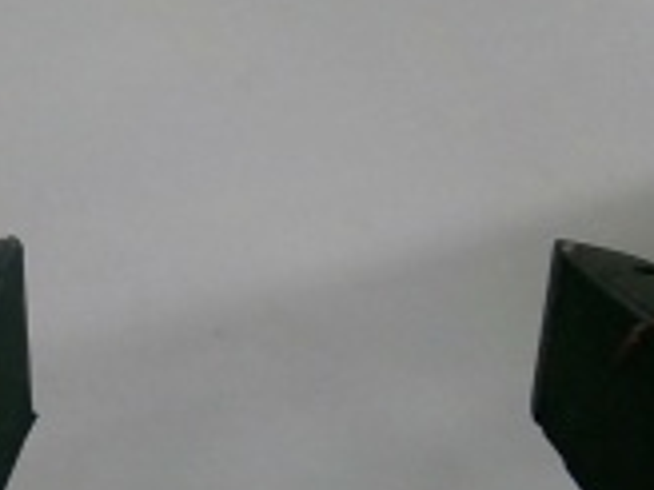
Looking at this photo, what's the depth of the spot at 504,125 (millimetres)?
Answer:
282 millimetres
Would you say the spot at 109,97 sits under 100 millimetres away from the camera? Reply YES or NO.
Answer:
NO
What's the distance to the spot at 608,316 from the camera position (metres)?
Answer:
0.092 metres
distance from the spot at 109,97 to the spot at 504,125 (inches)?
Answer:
4.9 inches
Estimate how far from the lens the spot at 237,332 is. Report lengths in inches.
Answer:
8.2 inches
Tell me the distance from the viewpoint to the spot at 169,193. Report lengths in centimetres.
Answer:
24.0 centimetres
